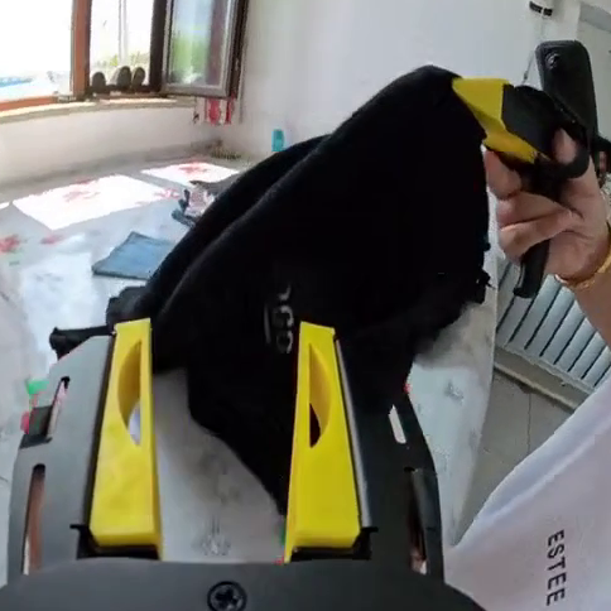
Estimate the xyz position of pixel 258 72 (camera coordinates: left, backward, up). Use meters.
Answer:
(0.273, -2.246, 1.679)

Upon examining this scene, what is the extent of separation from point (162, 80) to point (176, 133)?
478 millimetres

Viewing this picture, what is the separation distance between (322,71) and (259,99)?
0.516 metres

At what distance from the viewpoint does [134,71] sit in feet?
6.695

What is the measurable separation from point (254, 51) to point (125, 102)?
3.304ft

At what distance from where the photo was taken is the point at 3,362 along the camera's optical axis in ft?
1.810

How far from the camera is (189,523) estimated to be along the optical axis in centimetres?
38.7

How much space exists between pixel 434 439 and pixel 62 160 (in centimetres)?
218.3

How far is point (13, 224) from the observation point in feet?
3.545

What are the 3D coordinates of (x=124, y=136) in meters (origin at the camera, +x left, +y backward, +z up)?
(1.104, -1.917, 1.097)

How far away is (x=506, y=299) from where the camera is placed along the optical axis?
7.160 ft

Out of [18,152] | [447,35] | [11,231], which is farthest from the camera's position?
[447,35]

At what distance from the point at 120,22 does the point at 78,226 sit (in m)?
1.799

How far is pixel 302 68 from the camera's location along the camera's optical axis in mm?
2147

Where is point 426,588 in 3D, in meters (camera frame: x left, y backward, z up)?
(-0.024, -0.049, -0.048)

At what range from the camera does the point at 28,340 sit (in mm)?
622

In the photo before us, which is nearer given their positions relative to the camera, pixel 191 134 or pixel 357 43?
pixel 357 43

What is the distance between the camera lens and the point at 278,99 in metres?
2.315

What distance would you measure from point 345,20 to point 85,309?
7.616ft

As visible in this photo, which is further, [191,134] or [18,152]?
[191,134]

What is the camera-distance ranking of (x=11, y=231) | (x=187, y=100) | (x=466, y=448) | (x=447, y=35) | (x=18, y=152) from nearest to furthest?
(x=466, y=448) → (x=11, y=231) → (x=18, y=152) → (x=447, y=35) → (x=187, y=100)

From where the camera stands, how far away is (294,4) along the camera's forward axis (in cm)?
192.9

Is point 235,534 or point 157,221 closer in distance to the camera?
point 235,534
